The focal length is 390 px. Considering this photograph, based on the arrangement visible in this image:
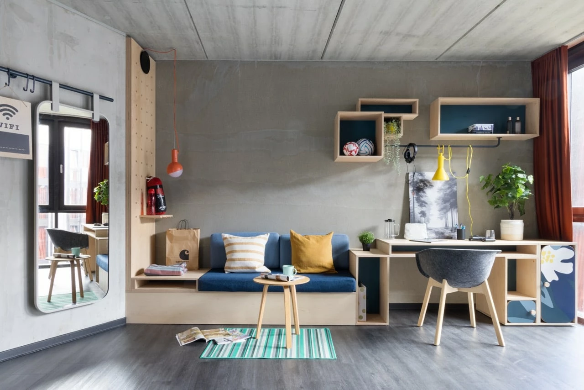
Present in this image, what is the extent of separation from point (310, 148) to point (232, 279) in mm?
1693

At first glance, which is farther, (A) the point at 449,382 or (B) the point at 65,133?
(B) the point at 65,133

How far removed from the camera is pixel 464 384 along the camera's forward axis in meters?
2.51

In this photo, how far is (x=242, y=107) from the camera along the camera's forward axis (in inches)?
173

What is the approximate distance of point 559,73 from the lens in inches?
158

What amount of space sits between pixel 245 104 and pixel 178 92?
764mm

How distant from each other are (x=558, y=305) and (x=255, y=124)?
3.58 m

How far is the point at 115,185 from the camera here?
364cm

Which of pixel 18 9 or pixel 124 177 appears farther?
pixel 124 177

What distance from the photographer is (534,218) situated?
172 inches

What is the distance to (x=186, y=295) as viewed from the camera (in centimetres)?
372

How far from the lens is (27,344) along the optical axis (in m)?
2.96

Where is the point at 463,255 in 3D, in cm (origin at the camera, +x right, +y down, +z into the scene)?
(137, 48, 310)

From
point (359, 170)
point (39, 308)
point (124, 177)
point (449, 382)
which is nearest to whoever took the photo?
point (449, 382)

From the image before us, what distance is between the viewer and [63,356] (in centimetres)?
293

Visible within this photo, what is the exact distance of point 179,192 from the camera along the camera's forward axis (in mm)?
4344

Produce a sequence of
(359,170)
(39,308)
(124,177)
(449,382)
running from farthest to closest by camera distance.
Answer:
(359,170), (124,177), (39,308), (449,382)

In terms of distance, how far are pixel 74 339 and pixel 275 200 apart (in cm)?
230

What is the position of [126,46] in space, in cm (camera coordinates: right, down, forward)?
(-162, -145, 379)

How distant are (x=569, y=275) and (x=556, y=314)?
0.40m

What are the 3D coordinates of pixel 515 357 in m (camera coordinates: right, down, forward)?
(1.71, 1.24, 2.97)

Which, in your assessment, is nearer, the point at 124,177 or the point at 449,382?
the point at 449,382

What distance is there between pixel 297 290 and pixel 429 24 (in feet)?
8.96
